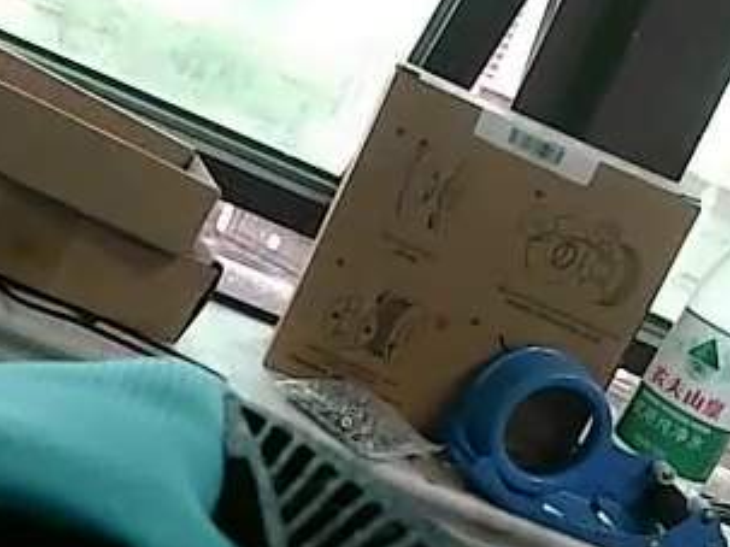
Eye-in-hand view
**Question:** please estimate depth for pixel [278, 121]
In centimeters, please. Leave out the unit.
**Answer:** 92

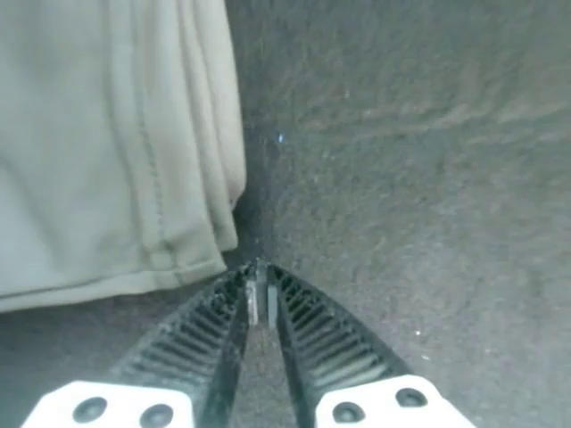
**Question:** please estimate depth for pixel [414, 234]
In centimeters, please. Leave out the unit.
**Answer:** 14

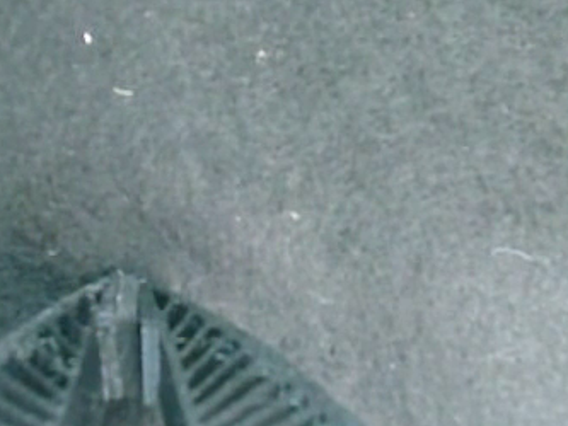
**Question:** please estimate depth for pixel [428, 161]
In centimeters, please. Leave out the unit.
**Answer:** 17

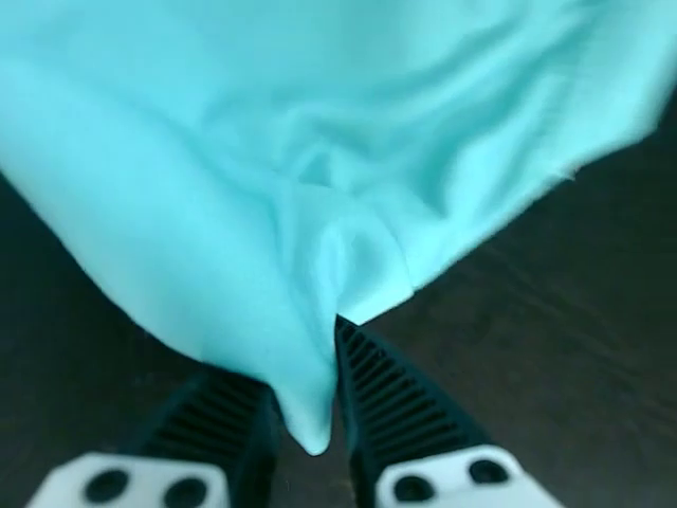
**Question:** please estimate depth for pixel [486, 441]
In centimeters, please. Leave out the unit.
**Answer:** 9

